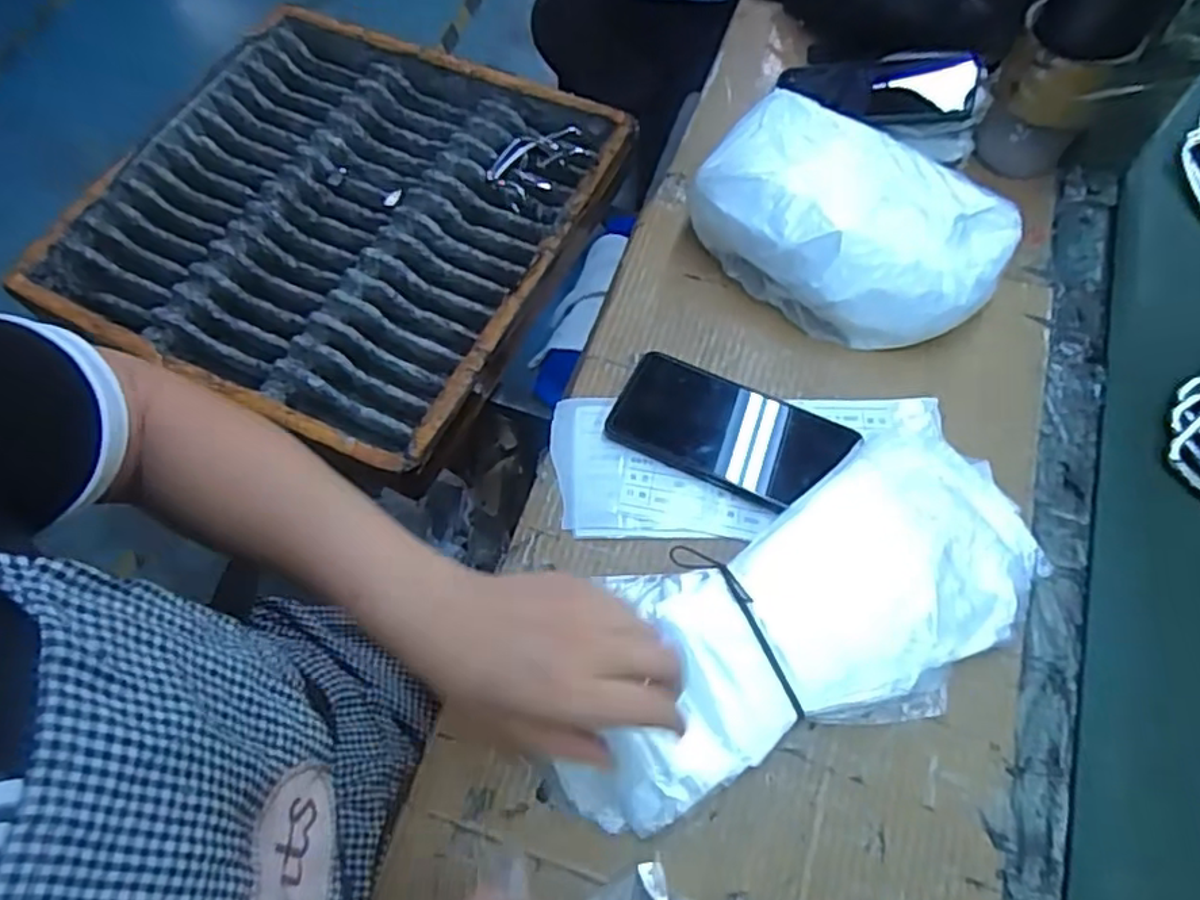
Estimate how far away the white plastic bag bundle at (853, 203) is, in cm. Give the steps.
Opposite edges: (705, 159), (987, 303)
Physical size ≈ 23.4 cm
Size in pixels = √((987 - 705)² + (303 - 159)²) = 317 px
Focal length ≈ 760 px
Distance from the camera = focal length × physical size / size in pixels = 760 × 23.4 / 317 = 56.1 cm
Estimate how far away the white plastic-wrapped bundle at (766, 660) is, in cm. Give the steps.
Opposite edges: (550, 777), (1024, 520)
Physical size ≈ 32.5 cm
Size in pixels = √((1024 - 550)² + (777 - 520)²) = 539 px
Distance from the camera = focal length × physical size / size in pixels = 760 × 32.5 / 539 = 45.8 cm
